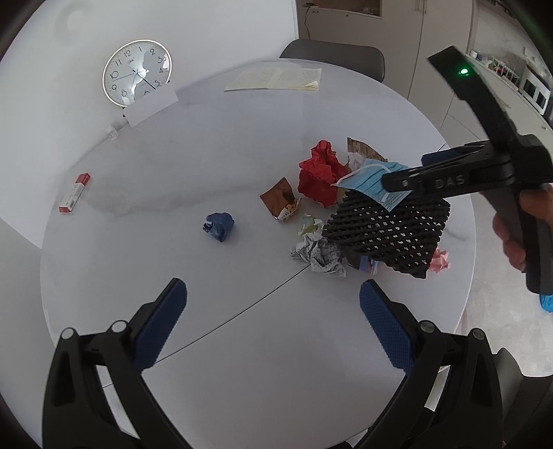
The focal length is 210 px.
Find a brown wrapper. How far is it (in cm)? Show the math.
Pixel: (280, 202)
Edges: (268, 210), (293, 193)
Size in the image = sqrt((293 - 268)^2 + (210 - 193)^2) = 30 px
Actual size: about 4.6 cm
Distance = focal length * actual size / size in the image = 210 * 4.6 / 30 = 32.2 cm
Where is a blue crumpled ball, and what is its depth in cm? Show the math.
Pixel: (219, 226)
Edges: (206, 217), (230, 231)
Size in the image = sqrt((230 - 206)^2 + (231 - 217)^2) = 28 px
Actual size: about 4.1 cm
Distance = focal length * actual size / size in the image = 210 * 4.1 / 28 = 30.7 cm
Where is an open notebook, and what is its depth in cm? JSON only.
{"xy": [276, 78], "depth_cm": 59.2}
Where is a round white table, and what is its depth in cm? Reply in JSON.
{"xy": [172, 166], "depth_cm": 41.8}
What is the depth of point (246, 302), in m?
0.266
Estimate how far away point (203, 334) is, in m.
0.247
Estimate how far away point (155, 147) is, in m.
0.471
